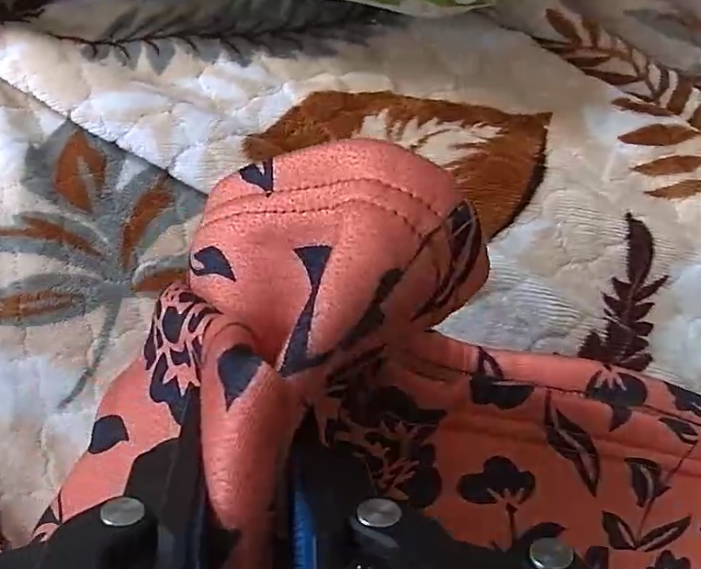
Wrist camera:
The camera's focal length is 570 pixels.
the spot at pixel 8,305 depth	23.2 centimeters
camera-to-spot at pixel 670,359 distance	22.9 centimeters
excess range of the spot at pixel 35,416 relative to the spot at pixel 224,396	12.0 centimeters
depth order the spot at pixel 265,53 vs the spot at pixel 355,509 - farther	the spot at pixel 265,53
